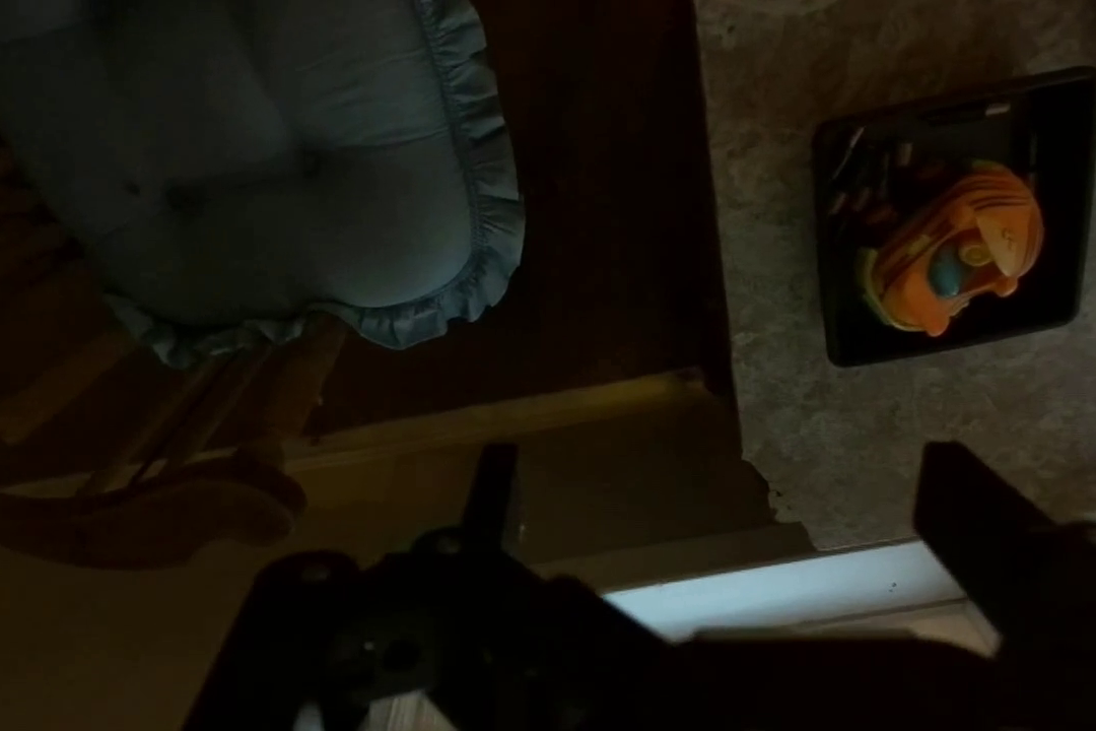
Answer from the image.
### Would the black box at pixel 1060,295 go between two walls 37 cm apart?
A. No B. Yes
B

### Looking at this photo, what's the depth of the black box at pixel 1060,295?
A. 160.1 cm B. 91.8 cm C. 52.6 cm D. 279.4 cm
C

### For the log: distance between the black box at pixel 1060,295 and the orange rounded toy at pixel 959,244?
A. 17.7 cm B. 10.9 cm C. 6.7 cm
B

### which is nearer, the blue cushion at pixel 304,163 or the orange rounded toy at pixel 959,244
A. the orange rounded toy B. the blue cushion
A

